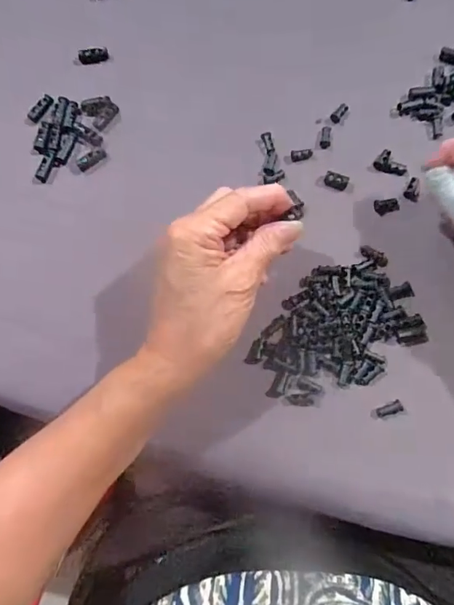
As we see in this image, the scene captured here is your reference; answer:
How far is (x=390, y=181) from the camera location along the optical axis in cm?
34.9

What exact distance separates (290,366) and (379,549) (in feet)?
0.566

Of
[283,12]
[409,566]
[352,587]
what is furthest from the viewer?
[283,12]

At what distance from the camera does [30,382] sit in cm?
71.6

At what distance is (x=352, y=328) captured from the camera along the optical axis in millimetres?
314

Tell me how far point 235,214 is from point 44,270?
21.11 inches

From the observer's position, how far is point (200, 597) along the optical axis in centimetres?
29.0

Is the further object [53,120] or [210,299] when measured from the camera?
[53,120]

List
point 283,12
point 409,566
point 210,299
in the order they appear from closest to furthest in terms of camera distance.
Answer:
point 210,299
point 409,566
point 283,12

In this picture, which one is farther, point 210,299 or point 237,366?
point 237,366

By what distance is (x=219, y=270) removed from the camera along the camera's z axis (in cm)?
25.7

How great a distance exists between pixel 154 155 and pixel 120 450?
1.667ft

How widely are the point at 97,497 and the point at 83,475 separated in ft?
0.084

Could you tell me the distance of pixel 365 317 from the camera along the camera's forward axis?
1.036 ft

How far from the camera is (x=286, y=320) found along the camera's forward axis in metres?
0.319

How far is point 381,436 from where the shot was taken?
29.5cm

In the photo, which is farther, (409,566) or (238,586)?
(409,566)

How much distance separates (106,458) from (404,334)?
0.691 ft

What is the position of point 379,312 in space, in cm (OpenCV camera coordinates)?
(10.6, 0.7, 31.5)

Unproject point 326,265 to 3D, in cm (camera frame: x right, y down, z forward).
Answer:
(7.2, -2.7, 32.8)

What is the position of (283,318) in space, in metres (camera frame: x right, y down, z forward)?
(0.040, 0.011, 0.319)

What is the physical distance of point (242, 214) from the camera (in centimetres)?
26.9

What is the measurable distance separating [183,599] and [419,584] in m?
0.182
